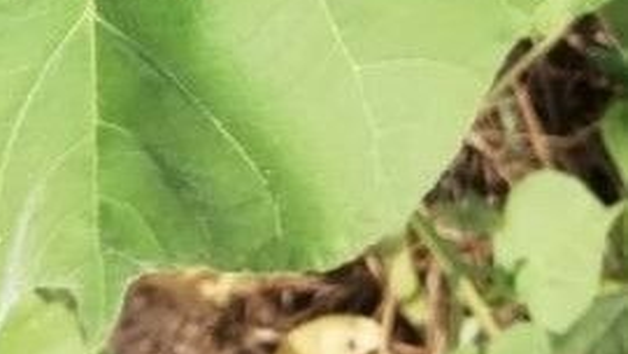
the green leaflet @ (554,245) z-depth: 54.2cm
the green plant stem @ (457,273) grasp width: 0.3cm
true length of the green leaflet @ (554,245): 3.0cm
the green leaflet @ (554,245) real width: 2.1cm
